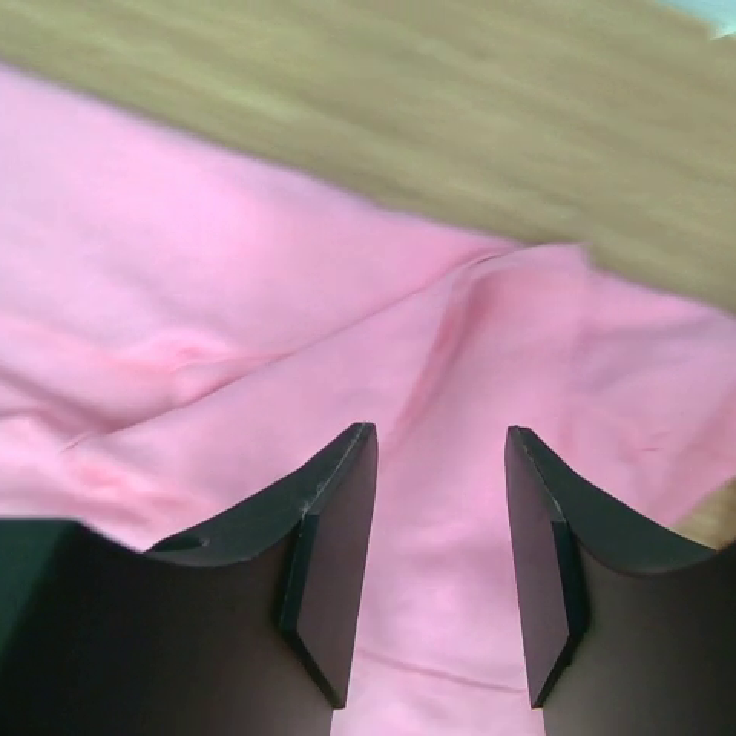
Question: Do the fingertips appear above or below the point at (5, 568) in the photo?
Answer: above

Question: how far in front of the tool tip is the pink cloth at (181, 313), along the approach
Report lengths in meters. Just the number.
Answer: 0.100

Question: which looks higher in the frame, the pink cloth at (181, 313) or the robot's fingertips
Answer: the pink cloth at (181, 313)

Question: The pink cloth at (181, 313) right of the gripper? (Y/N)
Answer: N

